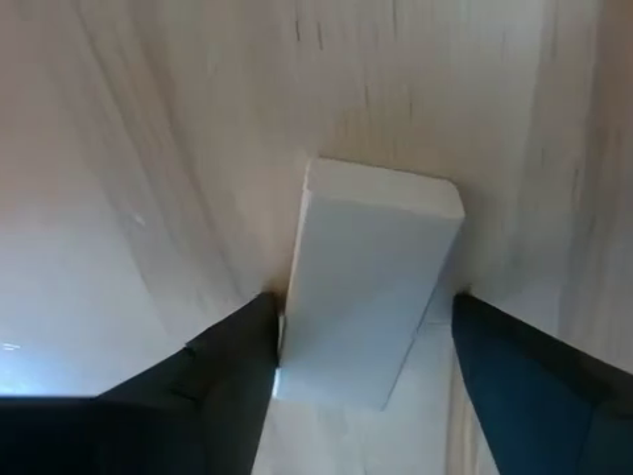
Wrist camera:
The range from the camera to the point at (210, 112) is 8.0 cm.
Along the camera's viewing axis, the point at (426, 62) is 7.2 cm out.
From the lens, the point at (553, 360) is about 6.9 cm away.
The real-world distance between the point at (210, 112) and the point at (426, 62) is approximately 4.0 cm.
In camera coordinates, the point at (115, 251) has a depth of 9.9 cm.
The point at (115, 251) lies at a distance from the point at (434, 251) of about 7.1 cm.
